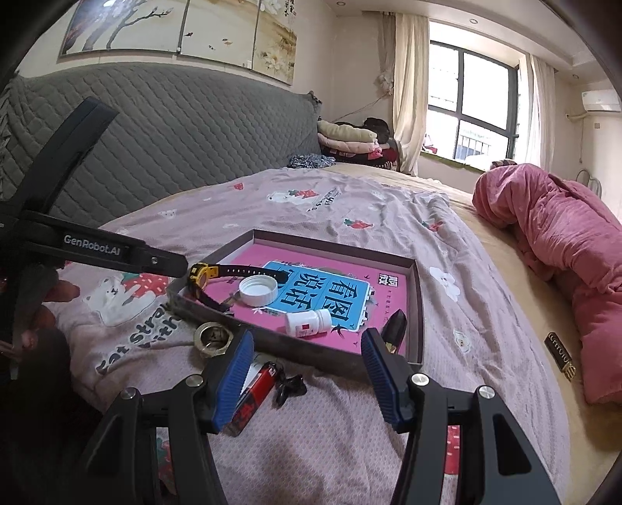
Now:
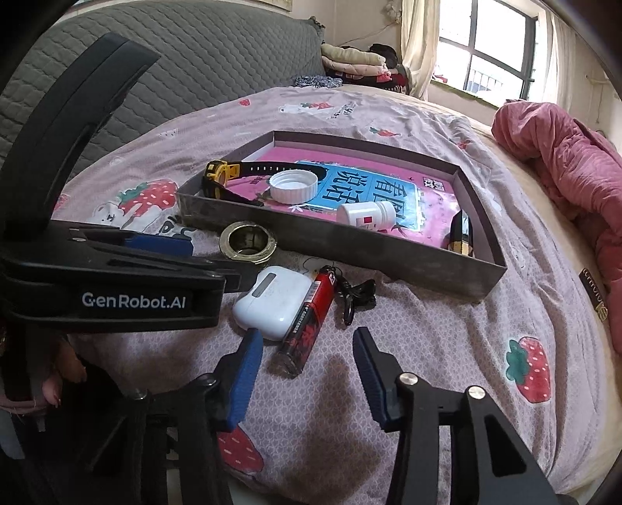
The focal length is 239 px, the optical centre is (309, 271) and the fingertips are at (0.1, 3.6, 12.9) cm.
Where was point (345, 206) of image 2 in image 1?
[289, 316]
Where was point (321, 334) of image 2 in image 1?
[259, 410]
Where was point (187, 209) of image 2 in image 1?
[174, 303]
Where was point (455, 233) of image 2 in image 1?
[388, 332]
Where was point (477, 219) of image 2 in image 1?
[416, 315]
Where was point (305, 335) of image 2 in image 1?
[243, 410]
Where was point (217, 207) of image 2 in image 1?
[195, 306]
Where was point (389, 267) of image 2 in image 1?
[323, 363]
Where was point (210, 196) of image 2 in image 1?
[191, 296]
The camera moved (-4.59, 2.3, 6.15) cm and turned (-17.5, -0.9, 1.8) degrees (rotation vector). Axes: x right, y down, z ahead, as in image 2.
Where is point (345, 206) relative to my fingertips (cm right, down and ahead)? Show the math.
In image 1: (289, 316)
Lens distortion: small
Without the rotation = (289, 316) rotated by (17.5, 0.9, -1.8) degrees = (293, 243)
Parallax in x = 293 - 345 = -52 px
Pixels from centre = 293 - 309 = -16 px
Depth = (focal length × move right - pixels from centre × move ahead) / parallax = (239 × (-4.59) - (-16) × 6.15) / (-52) = (-1097.01 - (-98.4)) / (-52) = -998.61 / (-52) = 19.2 cm
Right of the camera ≈ 3.0 cm
Down from the camera ≈ -5.4 cm
Offset = (right, down, depth) - fingertips = (3.0, -5.4, 19.2) - (0.1, 3.6, 12.9) = (2.9, -9.0, 6.3) cm
Between the fingers? no
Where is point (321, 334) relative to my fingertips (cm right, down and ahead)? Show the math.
In image 1: (259, 410)
Lens distortion: too large to triangulate
Depth by eye ≈ 15.0 cm
Right of the camera ≈ 0.8 cm
Down from the camera ≈ 4.1 cm
Offset = (right, down, depth) - fingertips = (0.8, 4.1, 15.0) - (0.1, 3.6, 12.9) = (0.7, 0.5, 2.1) cm
Between the fingers? no
